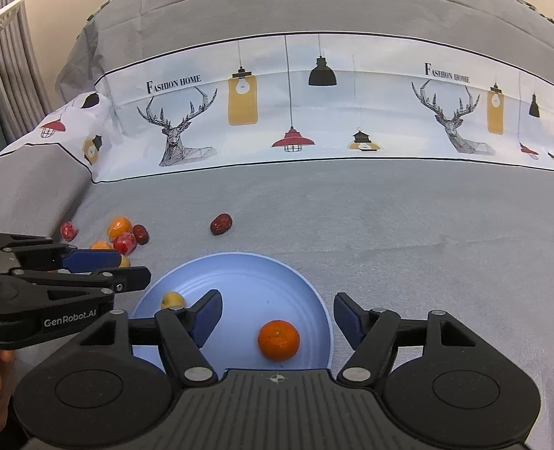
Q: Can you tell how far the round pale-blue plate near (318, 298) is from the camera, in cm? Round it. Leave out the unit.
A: 24
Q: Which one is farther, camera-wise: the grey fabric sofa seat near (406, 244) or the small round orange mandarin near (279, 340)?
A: grey fabric sofa seat
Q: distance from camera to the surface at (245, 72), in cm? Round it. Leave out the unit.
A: 50
